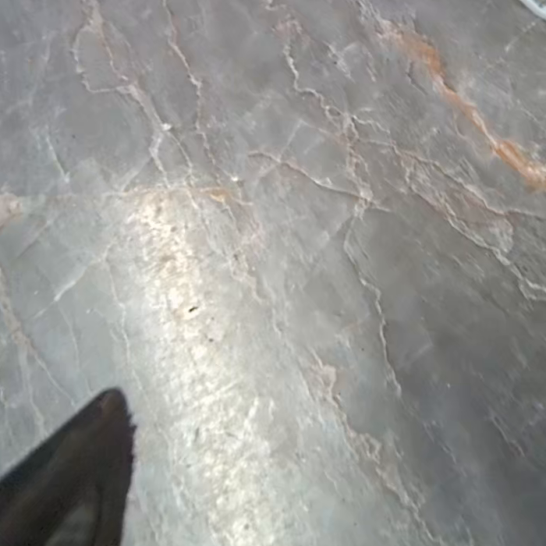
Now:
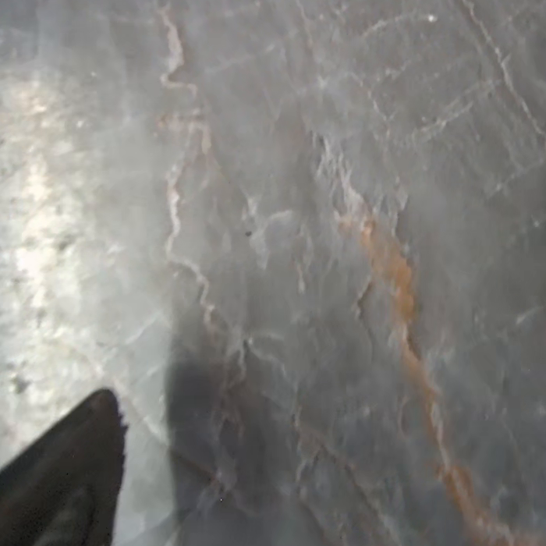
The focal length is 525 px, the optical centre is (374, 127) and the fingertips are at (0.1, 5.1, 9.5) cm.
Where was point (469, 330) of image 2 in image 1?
[478, 65]
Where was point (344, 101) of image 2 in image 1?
out of view
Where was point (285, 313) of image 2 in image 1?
[369, 95]
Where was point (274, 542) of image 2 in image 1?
[406, 222]
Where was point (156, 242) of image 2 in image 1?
[288, 85]
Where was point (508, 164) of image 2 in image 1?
out of view
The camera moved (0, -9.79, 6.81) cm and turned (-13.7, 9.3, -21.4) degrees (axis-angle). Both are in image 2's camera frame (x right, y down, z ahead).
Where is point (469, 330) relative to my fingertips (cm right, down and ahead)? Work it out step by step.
Match in image 1: (478, 65)
Lens distortion: small
Without the rotation = (478, 65) rotated by (13.7, -9.3, 21.4) degrees = (435, -34)
Shift in y = -34 − 330 = -364 px
Pixels from centre = -34 − 127 = -161 px
Depth = (focal length × move down − pixels from centre × move ahead) ÷ shift = (525 × (-9.79) − (-161) × 6.81) ÷ (-364) = (-5139.75 − (-1096.41)) ÷ (-364) = -4043.34 ÷ (-364) = 11.1 cm
Right of the camera ≈ 2.0 cm
Down from the camera ≈ 4.0 cm
From the fingertips = (right, down, depth) − fingertips = (2.0, 4.0, 11.1) − (0.1, 5.1, 9.5) = (1.9, -1.1, 1.6) cm
Between the fingers? no
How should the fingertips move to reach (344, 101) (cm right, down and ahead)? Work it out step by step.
Match in image 1: out of view, so can't triangulate
Estimated depth ≈ 11.6 cm
Right of the camera = (x − centre x) × depth ÷ focal length = (344 − 374) × 11.6 ÷ 525 = -0.7 cm
Down from the camera = (y − centre y) × depth ÷ focal length = (101 − 127) × 11.6 ÷ 525 = -0.6 cm
From the fingertips = (right, down, depth) − fingertips = (-0.7, -0.6, 11.6) − (0.1, 5.1, 9.5) = (-0.8, -5.7, 2.1) cm
Between the fingers? no
